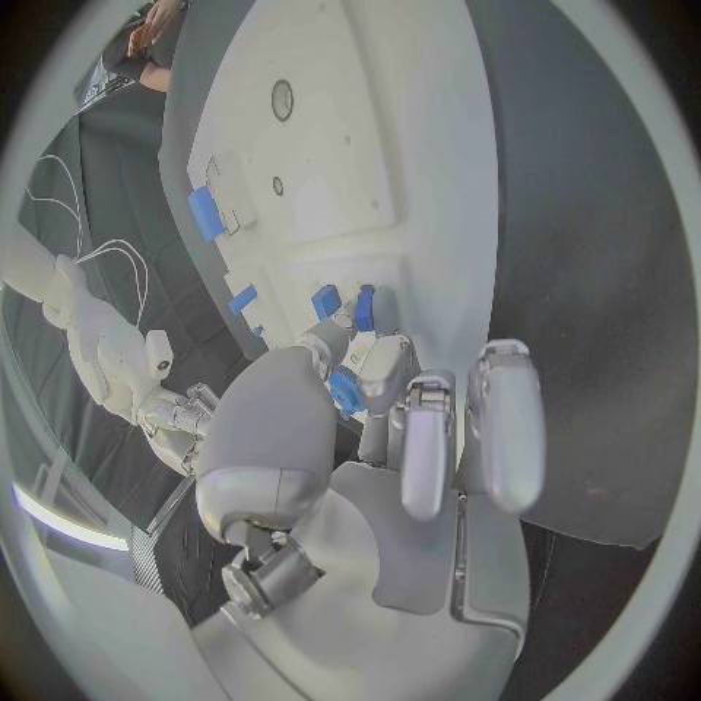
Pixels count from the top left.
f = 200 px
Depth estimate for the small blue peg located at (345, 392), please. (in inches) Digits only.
9

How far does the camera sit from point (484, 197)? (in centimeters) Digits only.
7

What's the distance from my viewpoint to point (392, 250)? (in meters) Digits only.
0.11

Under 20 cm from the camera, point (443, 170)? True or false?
true

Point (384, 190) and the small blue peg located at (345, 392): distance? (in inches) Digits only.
7

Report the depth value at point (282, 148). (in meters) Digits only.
0.10

